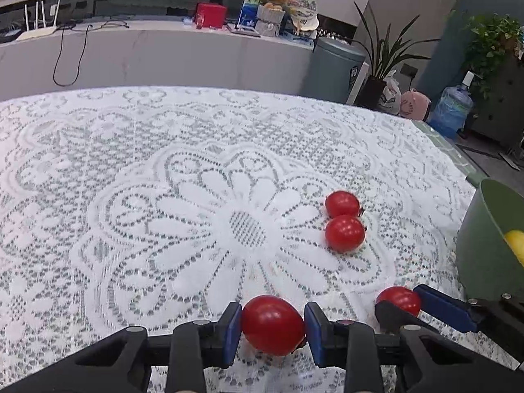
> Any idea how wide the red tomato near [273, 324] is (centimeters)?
3 cm or so.
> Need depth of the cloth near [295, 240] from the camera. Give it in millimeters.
That's 247 mm.
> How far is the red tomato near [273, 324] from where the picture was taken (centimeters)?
Roughly 15 cm from the viewpoint.
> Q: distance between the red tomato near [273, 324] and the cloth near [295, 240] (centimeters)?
The distance is about 11 cm.
